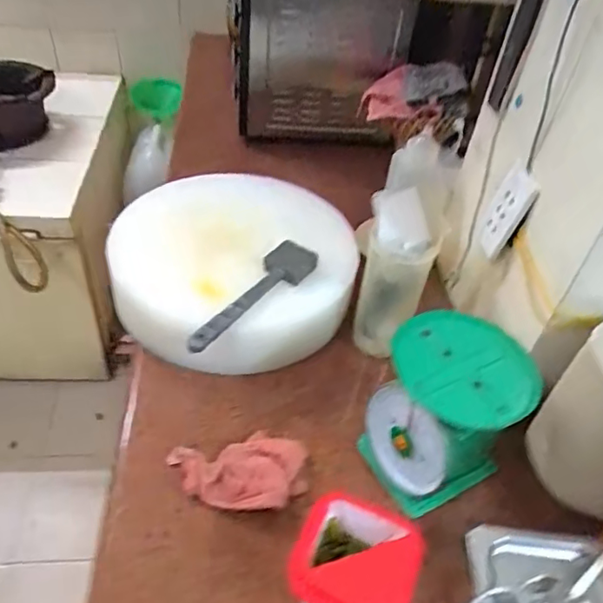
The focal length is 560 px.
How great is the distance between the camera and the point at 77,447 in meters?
1.59

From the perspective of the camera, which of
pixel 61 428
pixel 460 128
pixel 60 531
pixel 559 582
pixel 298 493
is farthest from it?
pixel 61 428

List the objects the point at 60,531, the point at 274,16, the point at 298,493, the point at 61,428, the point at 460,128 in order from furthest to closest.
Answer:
1. the point at 61,428
2. the point at 60,531
3. the point at 274,16
4. the point at 460,128
5. the point at 298,493

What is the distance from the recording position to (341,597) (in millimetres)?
509

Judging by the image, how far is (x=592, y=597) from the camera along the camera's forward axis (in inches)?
22.73

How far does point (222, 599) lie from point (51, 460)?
3.759 ft

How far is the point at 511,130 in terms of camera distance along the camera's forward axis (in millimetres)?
725

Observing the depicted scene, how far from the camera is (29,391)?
5.489ft

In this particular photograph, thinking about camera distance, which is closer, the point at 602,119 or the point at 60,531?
the point at 602,119

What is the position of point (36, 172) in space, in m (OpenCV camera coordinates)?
(-0.683, -0.332, 1.441)

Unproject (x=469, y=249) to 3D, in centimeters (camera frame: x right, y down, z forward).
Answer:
(24.9, -7.7, 83.1)

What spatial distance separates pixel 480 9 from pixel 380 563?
0.92 meters

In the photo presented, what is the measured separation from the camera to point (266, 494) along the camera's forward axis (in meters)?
0.68

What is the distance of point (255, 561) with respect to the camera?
2.066ft

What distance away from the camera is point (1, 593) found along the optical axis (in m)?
1.36

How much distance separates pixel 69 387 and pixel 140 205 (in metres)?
0.96

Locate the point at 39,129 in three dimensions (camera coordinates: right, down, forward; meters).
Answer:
(-0.759, -0.497, 1.624)

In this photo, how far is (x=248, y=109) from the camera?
115.5 cm

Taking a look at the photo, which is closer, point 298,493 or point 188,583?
point 188,583

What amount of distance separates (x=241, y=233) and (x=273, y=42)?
390 millimetres

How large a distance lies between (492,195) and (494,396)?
0.30 m

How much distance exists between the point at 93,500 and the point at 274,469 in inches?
40.68

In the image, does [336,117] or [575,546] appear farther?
[336,117]
